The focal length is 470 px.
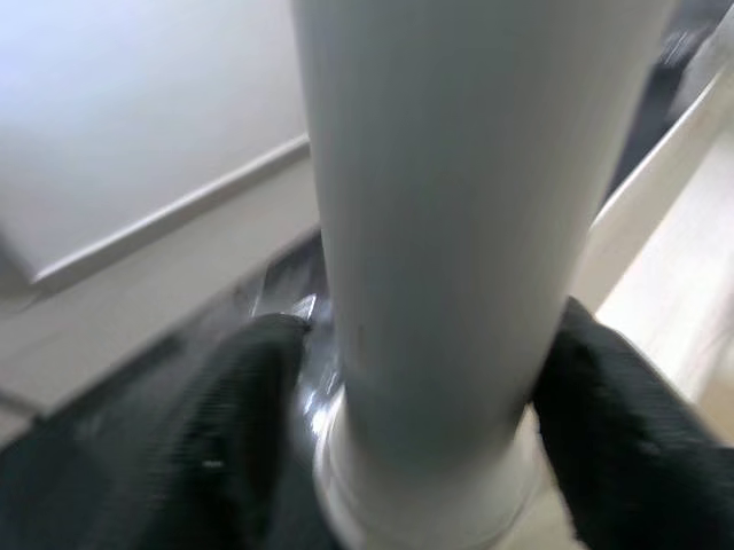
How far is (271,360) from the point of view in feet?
0.27

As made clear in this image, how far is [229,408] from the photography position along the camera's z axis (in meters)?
0.07

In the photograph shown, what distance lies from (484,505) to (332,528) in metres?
0.05

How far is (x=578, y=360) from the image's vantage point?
0.07 metres

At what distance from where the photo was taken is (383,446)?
84 millimetres

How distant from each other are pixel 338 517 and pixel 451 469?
3.0 centimetres

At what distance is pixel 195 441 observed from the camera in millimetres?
61

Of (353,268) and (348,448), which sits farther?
(348,448)

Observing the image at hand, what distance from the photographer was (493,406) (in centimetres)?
7.6

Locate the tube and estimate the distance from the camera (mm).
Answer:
[459, 229], 55 mm

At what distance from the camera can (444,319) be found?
62mm

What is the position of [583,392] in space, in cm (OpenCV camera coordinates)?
(3.3, 1.9, 7.1)

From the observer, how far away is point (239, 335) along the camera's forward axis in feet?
0.28

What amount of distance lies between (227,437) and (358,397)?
0.077 feet

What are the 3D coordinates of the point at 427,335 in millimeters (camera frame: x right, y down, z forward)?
(8, 9, 64)

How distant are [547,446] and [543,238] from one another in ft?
0.14

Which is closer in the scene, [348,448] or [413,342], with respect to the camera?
[413,342]
